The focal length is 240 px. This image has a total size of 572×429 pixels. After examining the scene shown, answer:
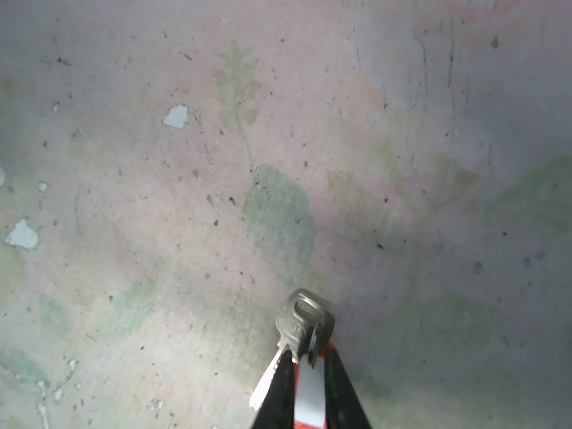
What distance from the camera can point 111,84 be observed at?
0.12 m

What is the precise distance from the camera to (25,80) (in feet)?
0.42

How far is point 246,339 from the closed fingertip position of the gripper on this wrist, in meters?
0.03

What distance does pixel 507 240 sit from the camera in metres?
0.09

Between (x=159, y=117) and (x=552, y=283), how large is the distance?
185mm

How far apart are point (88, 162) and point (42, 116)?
3.1cm

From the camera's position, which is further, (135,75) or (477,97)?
(135,75)

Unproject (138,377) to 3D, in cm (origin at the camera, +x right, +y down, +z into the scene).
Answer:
(-7.0, 7.3, 12.0)

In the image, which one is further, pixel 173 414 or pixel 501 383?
pixel 173 414

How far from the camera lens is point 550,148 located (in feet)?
0.30

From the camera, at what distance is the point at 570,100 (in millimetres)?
91

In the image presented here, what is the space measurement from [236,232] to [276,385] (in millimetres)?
60

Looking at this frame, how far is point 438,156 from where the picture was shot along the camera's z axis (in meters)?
0.10

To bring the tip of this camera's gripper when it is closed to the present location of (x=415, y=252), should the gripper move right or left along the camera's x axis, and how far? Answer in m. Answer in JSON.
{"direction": "right", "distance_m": 0.049}

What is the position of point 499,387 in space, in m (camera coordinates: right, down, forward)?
(0.093, 0.071, 0.094)

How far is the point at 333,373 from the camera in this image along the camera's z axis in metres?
0.08

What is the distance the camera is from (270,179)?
0.11 meters

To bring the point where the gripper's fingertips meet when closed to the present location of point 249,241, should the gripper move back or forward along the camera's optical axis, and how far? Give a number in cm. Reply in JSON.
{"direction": "forward", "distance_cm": 2.0}

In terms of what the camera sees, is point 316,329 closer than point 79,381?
Yes

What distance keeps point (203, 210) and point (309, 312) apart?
6.5cm

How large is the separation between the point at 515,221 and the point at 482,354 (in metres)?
0.06

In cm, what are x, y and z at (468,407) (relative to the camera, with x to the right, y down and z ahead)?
(8.1, 8.0, 9.6)

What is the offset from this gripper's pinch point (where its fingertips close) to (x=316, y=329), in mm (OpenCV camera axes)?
(6, -8, 9)

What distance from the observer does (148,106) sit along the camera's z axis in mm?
119

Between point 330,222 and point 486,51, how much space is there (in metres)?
0.09
